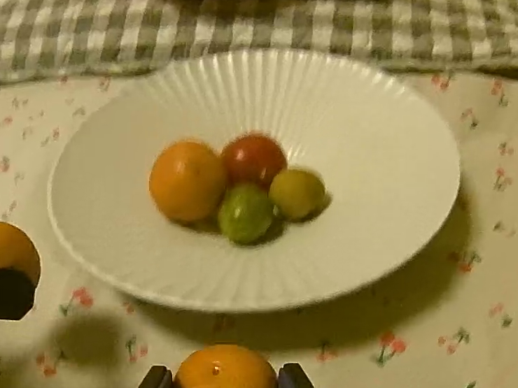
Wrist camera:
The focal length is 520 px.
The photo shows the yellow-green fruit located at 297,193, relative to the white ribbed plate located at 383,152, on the left.
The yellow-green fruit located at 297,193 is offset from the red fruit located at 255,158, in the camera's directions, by 2 centimetres right, 2 centimetres down and 1 centimetre back.
